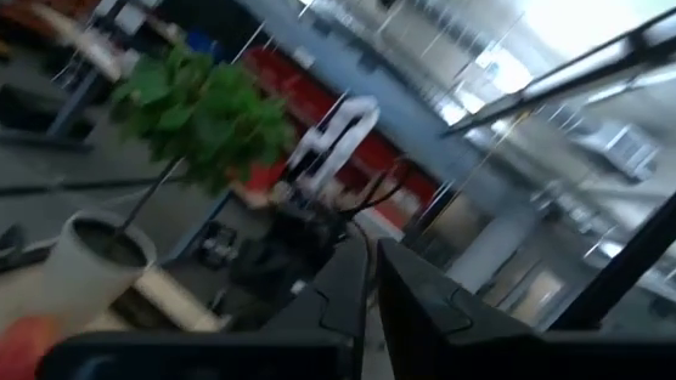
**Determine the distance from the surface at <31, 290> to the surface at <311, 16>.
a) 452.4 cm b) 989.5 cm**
a

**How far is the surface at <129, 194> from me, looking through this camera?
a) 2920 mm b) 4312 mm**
a

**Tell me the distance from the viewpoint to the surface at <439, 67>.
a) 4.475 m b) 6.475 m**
a

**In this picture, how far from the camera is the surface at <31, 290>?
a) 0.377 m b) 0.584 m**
b

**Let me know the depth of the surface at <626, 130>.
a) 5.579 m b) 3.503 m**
b

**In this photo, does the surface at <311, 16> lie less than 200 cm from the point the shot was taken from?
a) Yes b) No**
b

